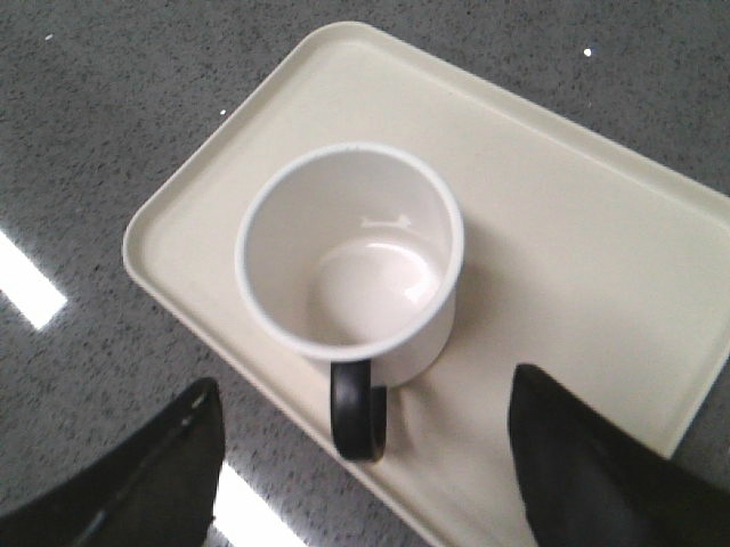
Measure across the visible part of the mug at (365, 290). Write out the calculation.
Real size ≈ 8.4 cm
Edge pixels: (282, 343), (462, 229)
Apparent size = √((462 - 282)² + (343 - 229)²) = 213 px
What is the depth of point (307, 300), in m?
0.307
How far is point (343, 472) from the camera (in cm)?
27.5
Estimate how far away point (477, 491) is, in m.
0.262
